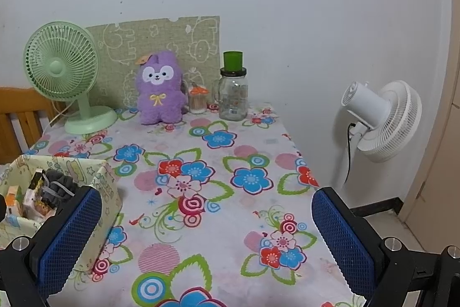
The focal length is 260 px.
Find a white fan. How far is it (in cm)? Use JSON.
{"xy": [389, 115], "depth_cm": 65.2}
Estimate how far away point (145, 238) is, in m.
0.35
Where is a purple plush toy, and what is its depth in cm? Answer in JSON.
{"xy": [160, 102], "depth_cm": 69.5}
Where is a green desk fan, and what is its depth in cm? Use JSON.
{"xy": [59, 53], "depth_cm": 54.1}
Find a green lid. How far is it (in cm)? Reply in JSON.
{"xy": [232, 57], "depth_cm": 65.2}
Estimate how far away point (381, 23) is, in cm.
74.1
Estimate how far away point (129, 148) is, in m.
0.59
